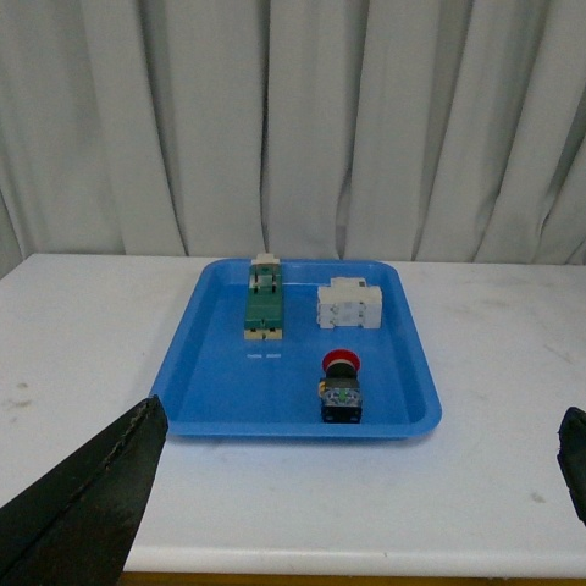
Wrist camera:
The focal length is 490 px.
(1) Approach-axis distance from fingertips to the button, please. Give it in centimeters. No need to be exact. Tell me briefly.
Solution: Approx. 28 centimeters.
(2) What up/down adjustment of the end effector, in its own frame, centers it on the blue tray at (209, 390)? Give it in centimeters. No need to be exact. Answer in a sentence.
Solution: The gripper should go 26 centimeters down.
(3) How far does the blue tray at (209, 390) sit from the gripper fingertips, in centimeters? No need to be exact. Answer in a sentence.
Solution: The blue tray is 42 centimeters away.
